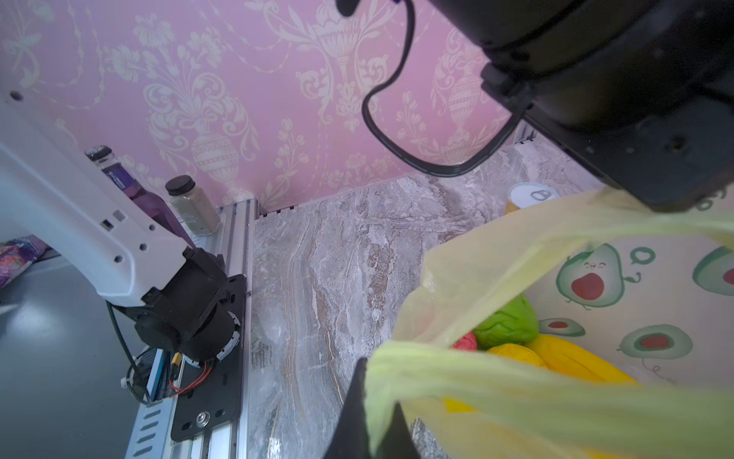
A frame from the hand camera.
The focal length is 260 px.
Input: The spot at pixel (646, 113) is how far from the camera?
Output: It's 8.8 cm away.
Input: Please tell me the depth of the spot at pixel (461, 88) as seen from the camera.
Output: It's 58.6 cm away.
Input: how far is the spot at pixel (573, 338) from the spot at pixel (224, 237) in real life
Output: I get 56.6 cm.
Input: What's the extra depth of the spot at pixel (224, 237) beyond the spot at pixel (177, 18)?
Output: It's 12.4 cm deeper.
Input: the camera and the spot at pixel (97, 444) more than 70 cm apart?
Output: no
